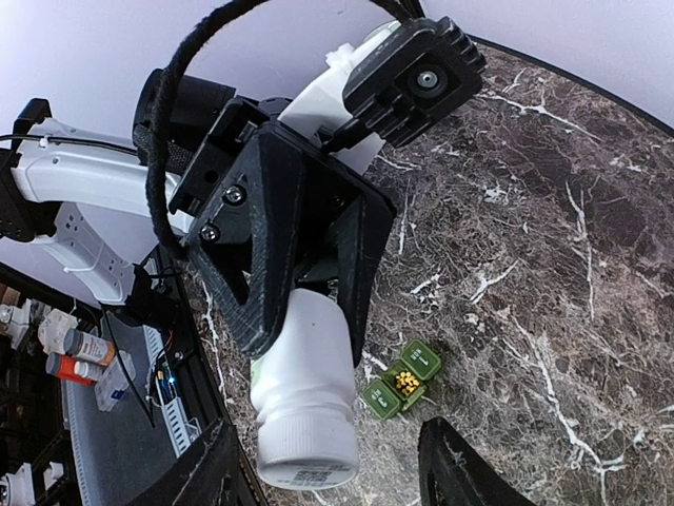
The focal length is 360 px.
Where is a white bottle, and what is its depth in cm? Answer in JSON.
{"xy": [302, 384], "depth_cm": 8.5}
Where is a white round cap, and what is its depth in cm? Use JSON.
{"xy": [308, 452], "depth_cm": 7.3}
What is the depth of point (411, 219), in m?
0.46
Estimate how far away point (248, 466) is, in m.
0.41
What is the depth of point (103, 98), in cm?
50.1
